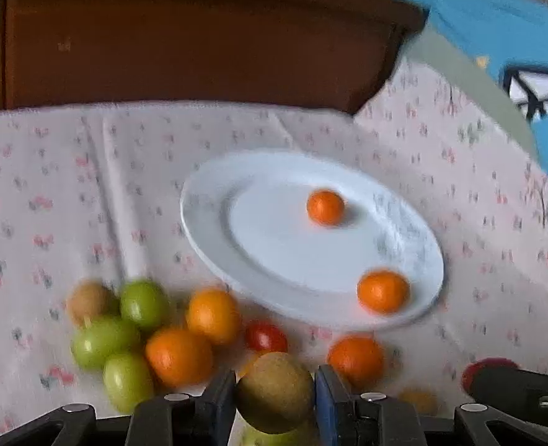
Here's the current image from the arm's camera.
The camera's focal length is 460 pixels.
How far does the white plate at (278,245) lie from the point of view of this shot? 32.8 cm
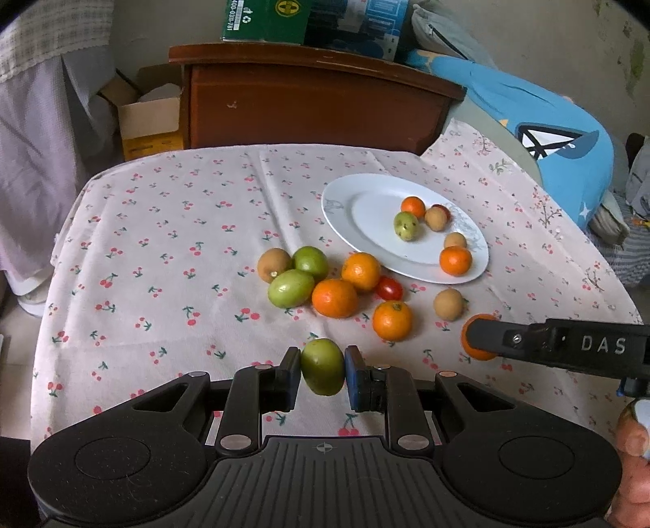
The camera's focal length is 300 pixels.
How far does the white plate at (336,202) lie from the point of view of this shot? 32.7 cm
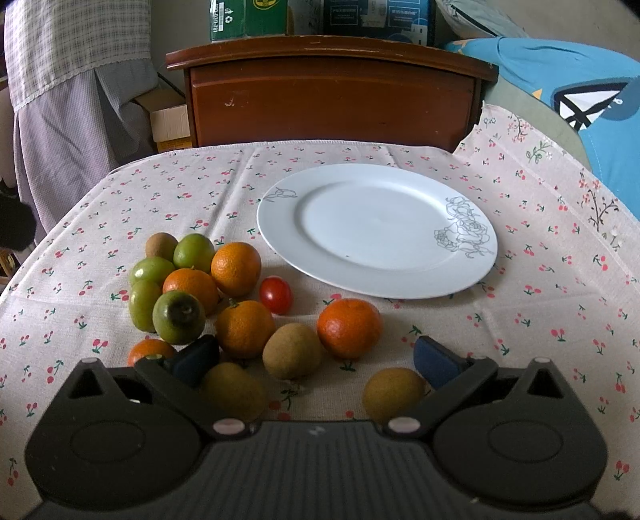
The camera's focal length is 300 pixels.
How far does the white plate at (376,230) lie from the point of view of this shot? 23.8 cm
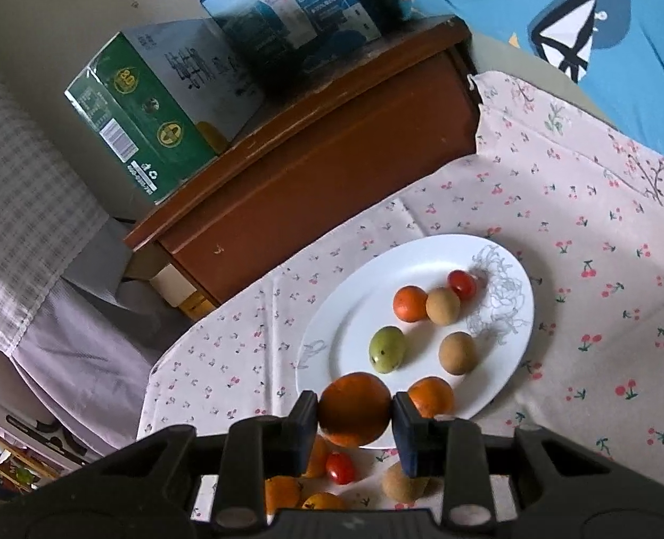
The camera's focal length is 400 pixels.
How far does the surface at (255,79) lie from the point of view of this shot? 63.1 cm
